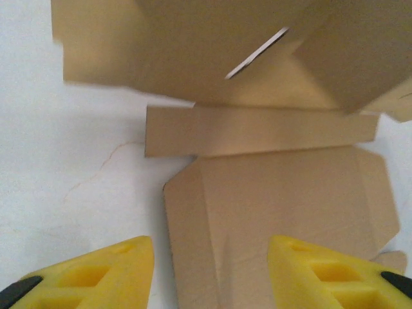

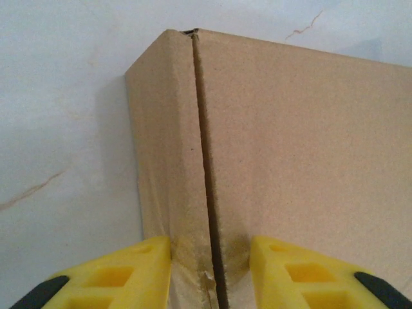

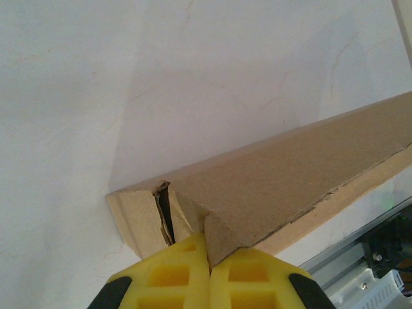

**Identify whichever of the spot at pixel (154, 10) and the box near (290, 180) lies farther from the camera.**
the spot at pixel (154, 10)

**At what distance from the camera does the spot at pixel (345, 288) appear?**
roughly 0.365 m

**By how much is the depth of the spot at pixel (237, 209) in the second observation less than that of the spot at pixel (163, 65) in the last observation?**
0.199 m

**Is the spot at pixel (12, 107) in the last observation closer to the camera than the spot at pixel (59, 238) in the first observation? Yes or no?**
no

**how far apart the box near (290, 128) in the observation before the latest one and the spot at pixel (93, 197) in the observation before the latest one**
roughly 0.090 m

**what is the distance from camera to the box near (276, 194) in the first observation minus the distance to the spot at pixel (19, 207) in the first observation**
roughly 0.120 m

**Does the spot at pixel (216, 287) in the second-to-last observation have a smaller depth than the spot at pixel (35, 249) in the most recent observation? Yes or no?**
yes

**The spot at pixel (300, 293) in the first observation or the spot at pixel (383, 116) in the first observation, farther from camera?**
the spot at pixel (383, 116) in the first observation

